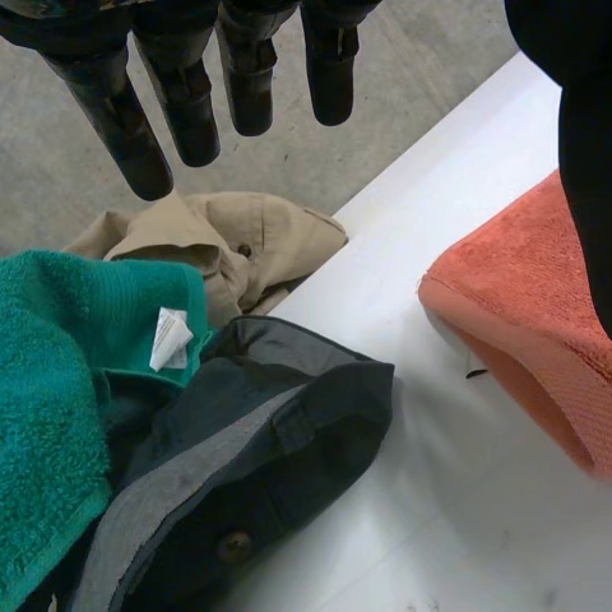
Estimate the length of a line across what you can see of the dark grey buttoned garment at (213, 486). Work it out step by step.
Real span ≈ 8.0 cm
Edges: (147, 438), (283, 537)
Span in the image = √((283 − 147)² + (537 − 438)²) = 168 px
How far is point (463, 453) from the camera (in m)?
0.208
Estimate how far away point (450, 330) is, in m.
0.280
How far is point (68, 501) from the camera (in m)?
0.181
